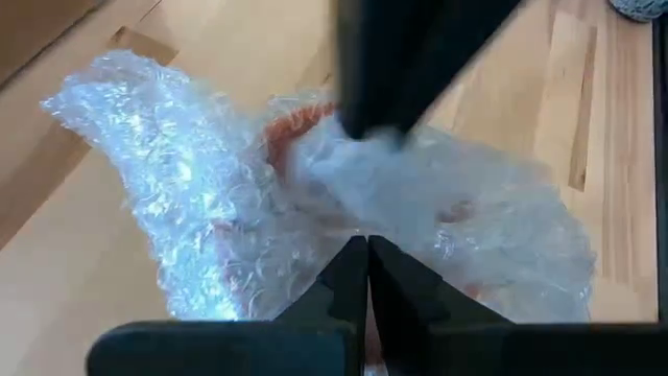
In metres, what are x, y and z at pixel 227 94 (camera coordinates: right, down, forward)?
(-0.076, -0.067, 0.234)

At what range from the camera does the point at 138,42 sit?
0.24m

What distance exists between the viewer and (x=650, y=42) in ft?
1.11

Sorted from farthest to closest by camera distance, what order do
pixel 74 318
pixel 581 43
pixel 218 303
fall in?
pixel 581 43
pixel 74 318
pixel 218 303

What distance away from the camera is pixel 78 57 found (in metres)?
0.23

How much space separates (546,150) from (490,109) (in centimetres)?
5.4

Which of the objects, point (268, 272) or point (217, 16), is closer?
point (268, 272)

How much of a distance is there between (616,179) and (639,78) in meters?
0.12

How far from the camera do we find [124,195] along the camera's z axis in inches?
7.77

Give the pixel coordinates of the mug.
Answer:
[303, 141]

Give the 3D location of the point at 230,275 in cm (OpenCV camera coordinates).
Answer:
(-3.3, 2.6, 10.5)

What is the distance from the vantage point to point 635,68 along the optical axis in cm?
32.0

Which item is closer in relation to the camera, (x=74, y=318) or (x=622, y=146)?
(x=74, y=318)

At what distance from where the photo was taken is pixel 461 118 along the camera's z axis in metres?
0.26

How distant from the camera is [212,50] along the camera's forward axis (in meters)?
0.24

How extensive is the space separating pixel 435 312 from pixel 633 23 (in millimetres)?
451

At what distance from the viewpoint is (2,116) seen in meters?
0.20

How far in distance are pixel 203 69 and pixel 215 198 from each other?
0.16 m
